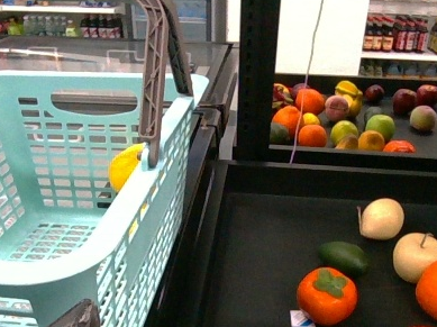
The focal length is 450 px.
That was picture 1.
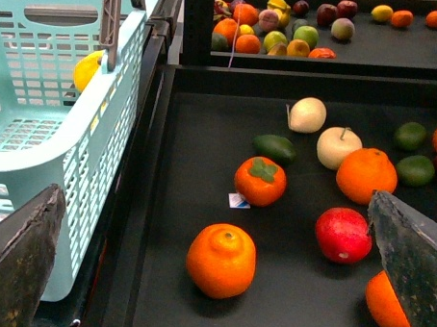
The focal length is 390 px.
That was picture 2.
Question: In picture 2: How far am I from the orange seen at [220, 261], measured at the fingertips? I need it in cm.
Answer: about 40.4 cm

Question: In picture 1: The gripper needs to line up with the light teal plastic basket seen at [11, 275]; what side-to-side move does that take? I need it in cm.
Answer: left by 10.9 cm

